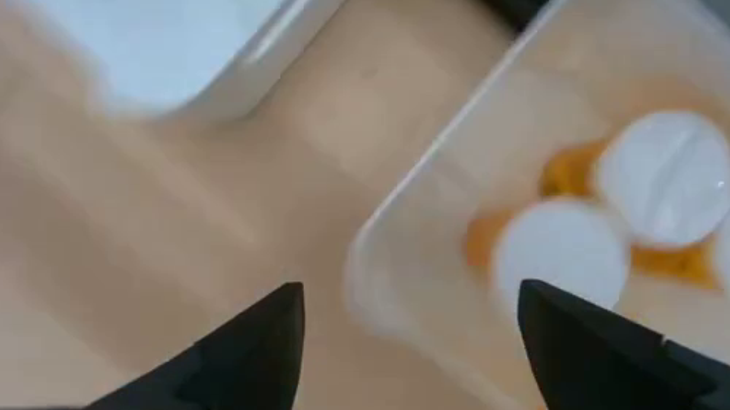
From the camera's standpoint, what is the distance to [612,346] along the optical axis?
70mm

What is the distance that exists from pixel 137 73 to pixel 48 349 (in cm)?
15.4

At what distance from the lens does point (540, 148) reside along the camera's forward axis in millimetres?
223

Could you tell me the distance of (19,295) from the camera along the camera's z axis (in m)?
0.22

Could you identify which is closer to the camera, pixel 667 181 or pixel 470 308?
pixel 667 181

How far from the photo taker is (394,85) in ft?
0.74

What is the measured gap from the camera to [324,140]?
224 millimetres

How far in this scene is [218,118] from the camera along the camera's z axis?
0.22 m

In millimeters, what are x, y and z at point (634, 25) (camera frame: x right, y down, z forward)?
(89, -59, 156)

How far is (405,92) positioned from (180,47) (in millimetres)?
105

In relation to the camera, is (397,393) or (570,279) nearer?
(570,279)

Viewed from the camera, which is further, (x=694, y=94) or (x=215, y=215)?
(x=215, y=215)

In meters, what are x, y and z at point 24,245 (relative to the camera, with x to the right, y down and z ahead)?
(-0.161, 0.019, 0.224)

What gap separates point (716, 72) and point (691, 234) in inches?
2.08

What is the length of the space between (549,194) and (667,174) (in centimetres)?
7.1

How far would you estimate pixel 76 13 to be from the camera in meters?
0.16

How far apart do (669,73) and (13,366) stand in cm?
30.6

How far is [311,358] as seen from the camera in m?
0.23

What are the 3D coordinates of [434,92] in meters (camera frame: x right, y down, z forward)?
(0.033, -0.053, 0.225)

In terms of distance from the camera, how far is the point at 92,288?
224 mm

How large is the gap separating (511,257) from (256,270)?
0.12m
